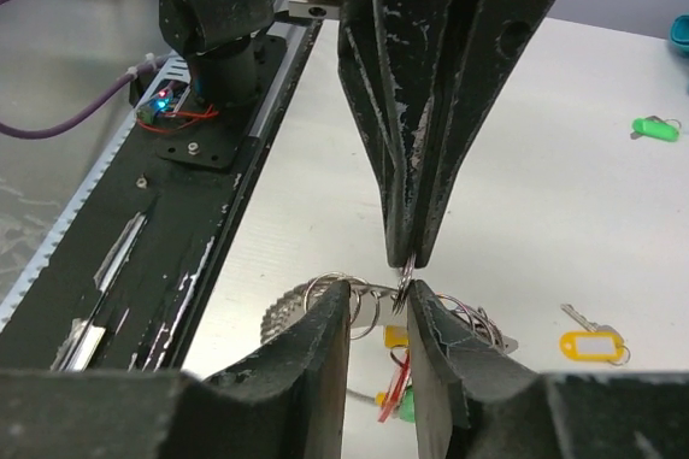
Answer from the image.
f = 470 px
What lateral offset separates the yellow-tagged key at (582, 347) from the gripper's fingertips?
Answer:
Right by 15.3 cm.
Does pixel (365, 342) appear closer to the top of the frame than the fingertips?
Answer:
No.
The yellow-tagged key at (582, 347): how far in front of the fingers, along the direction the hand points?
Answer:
Roughly 7.7 cm.
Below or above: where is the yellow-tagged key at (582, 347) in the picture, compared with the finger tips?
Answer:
Below.
